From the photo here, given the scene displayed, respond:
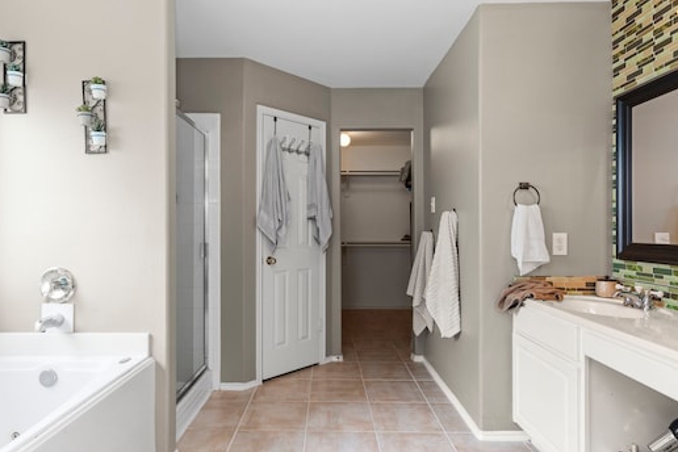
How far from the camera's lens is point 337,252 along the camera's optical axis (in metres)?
3.78

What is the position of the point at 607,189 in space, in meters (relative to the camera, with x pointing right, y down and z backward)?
(1.46, -0.20, -2.37)

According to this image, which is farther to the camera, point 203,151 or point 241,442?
point 203,151

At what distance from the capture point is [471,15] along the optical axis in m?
2.52

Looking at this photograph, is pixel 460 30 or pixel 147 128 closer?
pixel 147 128

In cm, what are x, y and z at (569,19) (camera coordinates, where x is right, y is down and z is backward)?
(127, -114, -241)

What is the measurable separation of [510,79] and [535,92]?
15 cm

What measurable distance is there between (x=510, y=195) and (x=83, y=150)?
221 cm

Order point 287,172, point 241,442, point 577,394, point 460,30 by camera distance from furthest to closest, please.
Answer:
1. point 287,172
2. point 460,30
3. point 241,442
4. point 577,394

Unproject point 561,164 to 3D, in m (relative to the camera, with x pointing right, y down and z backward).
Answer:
(1.22, -0.33, -2.38)

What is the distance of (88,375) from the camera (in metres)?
1.84

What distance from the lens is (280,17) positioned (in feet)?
8.37

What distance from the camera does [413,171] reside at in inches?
151

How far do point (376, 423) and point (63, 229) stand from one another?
2.02 meters

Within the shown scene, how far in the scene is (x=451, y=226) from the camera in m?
2.82

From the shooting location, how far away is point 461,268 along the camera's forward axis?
2.72 m

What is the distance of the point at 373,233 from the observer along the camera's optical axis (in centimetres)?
583

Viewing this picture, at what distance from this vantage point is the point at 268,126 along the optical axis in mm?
3286

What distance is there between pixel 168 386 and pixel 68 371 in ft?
1.45

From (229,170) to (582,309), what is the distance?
2397 millimetres

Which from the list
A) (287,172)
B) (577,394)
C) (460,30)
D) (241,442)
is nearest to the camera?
(577,394)

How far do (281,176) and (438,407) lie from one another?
6.50 ft
